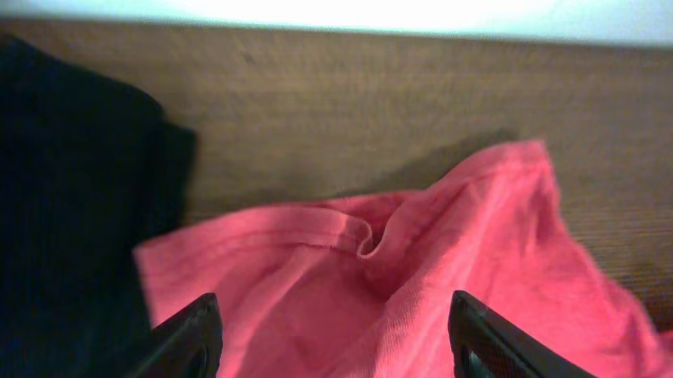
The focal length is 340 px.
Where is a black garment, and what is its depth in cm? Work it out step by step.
Position in the image: (97, 158)
Opposite edges: (97, 76), (97, 358)
Apparent span = 358 - 76 = 282 px
Actual span ≈ 10.1 cm
Distance = focal length · actual span / apparent span = 340 · 10.1 / 282 = 12.2 cm
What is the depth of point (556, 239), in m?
0.148
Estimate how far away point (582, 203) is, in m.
0.168
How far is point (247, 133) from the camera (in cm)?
14.5
